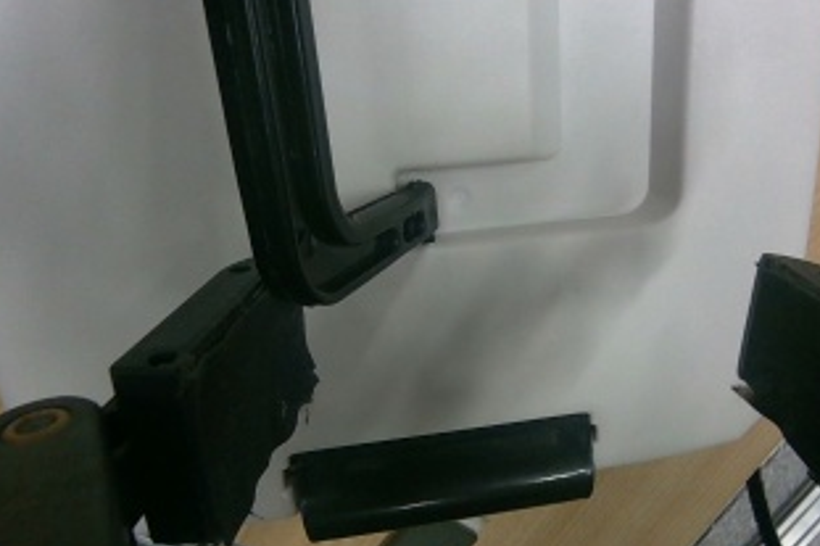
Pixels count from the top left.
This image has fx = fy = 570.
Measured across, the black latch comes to 20 mm.
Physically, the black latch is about 70 mm in length.
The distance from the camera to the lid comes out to 119 mm.
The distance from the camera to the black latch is 135 mm.
